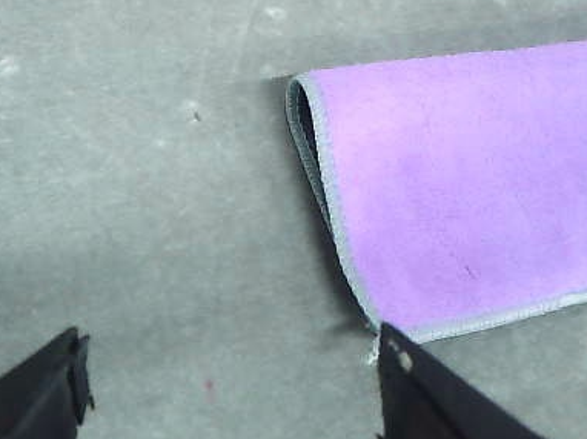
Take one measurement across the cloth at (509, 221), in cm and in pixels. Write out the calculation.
True span: about 12.7 cm
Endpoints: (492, 52), (519, 316)
Span in pixels = sqrt((519 - 492)^2 + (316 - 52)^2) = 265 px
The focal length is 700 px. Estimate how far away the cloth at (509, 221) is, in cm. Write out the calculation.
Distance from the camera = focal length * true span / span in pixels = 700 * 12.7 / 265 = 33.5 cm
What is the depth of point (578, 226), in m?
0.327
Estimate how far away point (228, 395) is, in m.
0.266
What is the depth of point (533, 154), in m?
0.332
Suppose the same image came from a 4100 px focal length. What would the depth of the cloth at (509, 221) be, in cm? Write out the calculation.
Distance from the camera = focal length * true span / span in pixels = 4100 * 12.7 / 265 = 196.5 cm
